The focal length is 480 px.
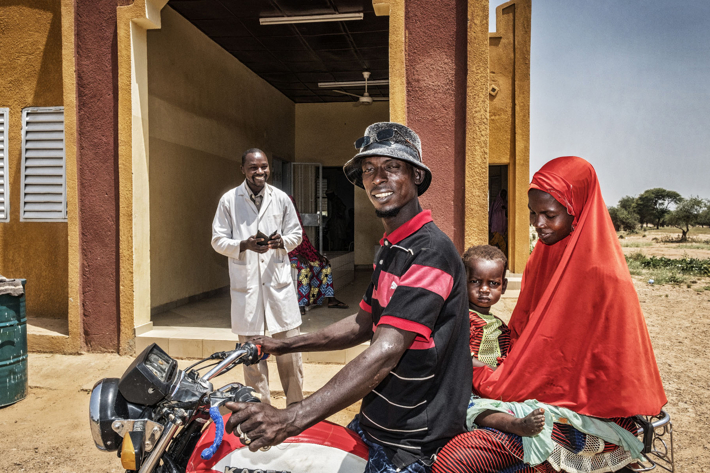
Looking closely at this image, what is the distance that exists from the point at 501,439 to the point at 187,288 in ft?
23.6

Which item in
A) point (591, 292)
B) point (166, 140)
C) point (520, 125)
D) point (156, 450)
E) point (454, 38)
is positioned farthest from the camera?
point (520, 125)

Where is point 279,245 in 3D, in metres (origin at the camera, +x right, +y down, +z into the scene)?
(-0.62, 0.08, 3.95)

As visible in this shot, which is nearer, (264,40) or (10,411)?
(10,411)

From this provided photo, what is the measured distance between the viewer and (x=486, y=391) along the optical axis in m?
1.92

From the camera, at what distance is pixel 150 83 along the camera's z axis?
687cm

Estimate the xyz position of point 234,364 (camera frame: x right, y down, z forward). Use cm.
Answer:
(-43, 45, 170)

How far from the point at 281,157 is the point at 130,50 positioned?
6.99 meters

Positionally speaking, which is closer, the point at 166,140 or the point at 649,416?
the point at 649,416

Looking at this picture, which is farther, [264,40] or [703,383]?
[264,40]

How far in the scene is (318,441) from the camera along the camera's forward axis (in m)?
1.55

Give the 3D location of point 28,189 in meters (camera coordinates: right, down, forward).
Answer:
(-4.29, -0.63, 6.32)

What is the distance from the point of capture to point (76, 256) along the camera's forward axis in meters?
5.59

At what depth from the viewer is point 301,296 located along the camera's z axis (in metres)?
7.16

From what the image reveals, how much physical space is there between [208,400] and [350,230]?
579 inches

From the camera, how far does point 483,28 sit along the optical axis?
16.0 feet

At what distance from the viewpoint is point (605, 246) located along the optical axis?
1.75 metres

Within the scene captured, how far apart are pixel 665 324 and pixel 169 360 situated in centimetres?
932

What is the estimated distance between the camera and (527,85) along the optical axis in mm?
10443

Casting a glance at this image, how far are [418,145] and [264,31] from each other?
7152 mm

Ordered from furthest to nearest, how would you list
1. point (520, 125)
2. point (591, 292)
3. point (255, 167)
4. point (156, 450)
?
point (520, 125)
point (255, 167)
point (591, 292)
point (156, 450)

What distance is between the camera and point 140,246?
5.63 m

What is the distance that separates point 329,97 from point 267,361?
950 centimetres
